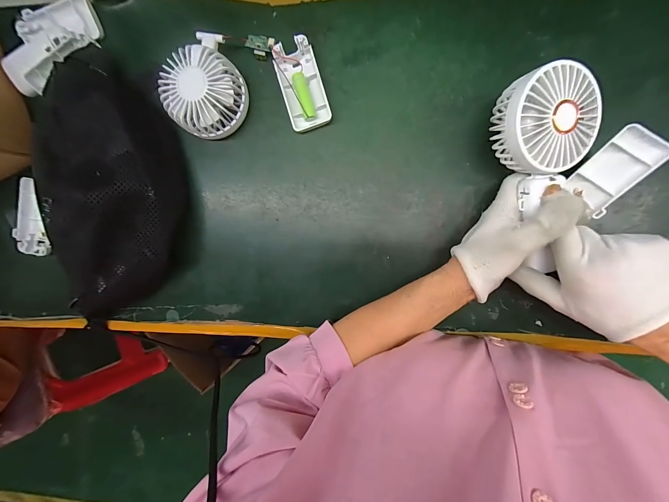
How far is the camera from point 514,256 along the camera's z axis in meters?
0.253

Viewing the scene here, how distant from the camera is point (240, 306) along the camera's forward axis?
36.2 cm

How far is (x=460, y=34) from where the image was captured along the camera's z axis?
30.9cm

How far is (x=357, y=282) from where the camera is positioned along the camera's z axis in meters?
0.343

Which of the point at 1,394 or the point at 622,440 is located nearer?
the point at 622,440

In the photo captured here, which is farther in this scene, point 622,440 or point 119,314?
point 119,314

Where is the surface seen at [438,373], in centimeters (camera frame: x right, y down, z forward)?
(8.6, 10.1, 23.9)

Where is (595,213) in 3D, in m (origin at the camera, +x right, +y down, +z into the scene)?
(0.264, -0.038, 0.294)

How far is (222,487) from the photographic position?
0.646 feet

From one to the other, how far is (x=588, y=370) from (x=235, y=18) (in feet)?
1.623

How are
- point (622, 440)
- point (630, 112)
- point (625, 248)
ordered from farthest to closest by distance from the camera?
point (630, 112), point (625, 248), point (622, 440)

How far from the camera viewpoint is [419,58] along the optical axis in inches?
12.38

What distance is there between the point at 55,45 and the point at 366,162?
0.379m

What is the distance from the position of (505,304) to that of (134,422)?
53.31 inches

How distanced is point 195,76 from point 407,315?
32.1 cm

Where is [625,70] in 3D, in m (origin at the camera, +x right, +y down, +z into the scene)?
(0.297, -0.185, 0.298)

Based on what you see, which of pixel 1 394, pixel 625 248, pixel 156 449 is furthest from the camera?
pixel 156 449

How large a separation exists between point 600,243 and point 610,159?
0.312 feet

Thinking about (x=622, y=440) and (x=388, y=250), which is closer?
(x=622, y=440)

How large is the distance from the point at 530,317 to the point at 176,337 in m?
1.059

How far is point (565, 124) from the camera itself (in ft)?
0.804

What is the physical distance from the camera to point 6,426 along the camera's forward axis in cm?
65.4

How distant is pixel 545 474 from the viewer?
170 mm
